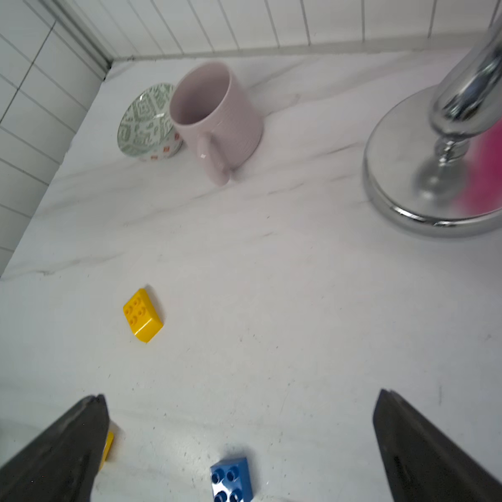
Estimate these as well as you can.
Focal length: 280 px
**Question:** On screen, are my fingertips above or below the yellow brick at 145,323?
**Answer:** below

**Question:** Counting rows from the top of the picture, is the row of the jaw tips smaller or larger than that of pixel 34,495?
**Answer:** smaller

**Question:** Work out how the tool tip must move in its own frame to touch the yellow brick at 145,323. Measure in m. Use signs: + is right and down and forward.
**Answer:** (-0.118, 0.145, 0.214)

